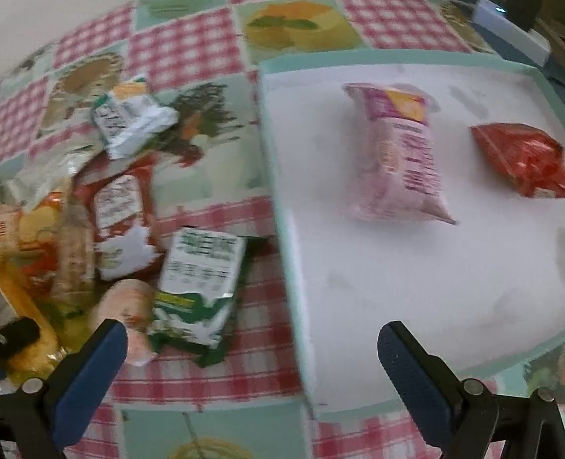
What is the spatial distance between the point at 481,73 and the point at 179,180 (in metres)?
0.29

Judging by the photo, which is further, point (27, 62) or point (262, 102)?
point (27, 62)

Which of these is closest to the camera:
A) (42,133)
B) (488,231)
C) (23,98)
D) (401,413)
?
(401,413)

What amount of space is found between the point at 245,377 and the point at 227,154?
0.15m

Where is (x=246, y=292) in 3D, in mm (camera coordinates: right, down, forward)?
(-21, 37, 173)

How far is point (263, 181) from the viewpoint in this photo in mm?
198

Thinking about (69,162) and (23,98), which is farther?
(23,98)

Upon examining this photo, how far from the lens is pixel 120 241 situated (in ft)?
0.53

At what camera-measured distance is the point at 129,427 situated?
143mm

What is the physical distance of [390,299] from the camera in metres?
0.16

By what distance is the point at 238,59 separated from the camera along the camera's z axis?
0.801 ft

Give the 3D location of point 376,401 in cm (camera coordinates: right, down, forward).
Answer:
(5.5, 9.5, 14.3)

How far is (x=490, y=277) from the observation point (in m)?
0.16

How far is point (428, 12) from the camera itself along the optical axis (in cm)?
26.4

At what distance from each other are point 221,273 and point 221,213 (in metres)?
0.05

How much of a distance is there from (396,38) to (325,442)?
34.0cm

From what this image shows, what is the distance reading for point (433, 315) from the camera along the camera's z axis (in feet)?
0.52

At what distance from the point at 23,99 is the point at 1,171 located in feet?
0.38

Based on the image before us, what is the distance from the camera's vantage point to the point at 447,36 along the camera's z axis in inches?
9.78

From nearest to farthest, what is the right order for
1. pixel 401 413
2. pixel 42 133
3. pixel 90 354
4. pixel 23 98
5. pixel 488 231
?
pixel 90 354 < pixel 401 413 < pixel 488 231 < pixel 42 133 < pixel 23 98

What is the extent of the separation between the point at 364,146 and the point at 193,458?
8.28 inches

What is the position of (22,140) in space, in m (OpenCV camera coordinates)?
(-0.297, -0.107, 0.241)

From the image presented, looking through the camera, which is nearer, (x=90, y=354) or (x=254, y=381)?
(x=90, y=354)
